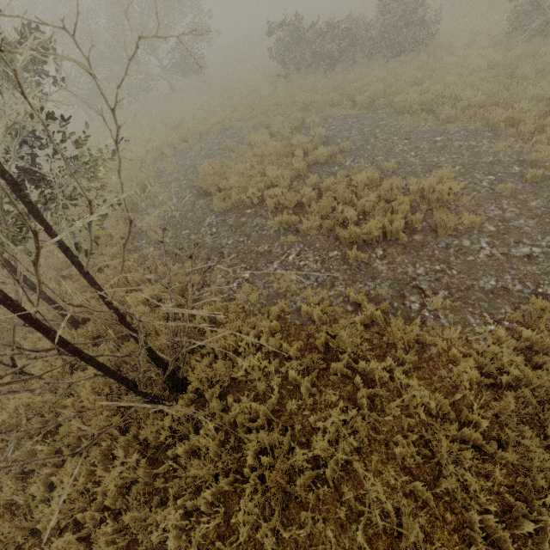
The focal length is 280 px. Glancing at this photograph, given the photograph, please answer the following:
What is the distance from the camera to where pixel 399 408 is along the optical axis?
3.98 metres

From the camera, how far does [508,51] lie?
547 inches

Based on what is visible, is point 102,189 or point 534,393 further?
point 102,189

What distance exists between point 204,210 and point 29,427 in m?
7.16

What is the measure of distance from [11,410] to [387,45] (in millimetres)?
23250

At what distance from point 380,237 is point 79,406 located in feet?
23.2

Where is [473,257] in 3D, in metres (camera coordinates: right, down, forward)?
(4.13, -0.37, 5.71)

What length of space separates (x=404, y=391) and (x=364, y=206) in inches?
198

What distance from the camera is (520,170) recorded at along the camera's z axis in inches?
289

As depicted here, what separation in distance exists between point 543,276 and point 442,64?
15.2m

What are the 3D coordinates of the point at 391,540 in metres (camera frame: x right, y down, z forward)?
(1.35, 3.08, 3.19)

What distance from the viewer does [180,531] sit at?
11.7ft

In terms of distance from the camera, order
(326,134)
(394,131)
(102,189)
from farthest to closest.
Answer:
(326,134), (394,131), (102,189)

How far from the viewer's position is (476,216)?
6531 millimetres

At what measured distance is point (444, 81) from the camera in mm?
11406

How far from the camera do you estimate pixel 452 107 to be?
10969 millimetres

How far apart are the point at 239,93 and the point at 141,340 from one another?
843 inches

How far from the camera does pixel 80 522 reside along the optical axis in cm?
401

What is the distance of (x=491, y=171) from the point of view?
759cm

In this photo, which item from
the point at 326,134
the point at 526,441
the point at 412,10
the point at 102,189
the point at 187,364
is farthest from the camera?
the point at 412,10

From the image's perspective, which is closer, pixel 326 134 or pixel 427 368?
pixel 427 368

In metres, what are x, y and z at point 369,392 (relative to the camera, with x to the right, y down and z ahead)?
(1.44, 1.79, 4.20)

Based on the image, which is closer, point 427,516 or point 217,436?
point 427,516
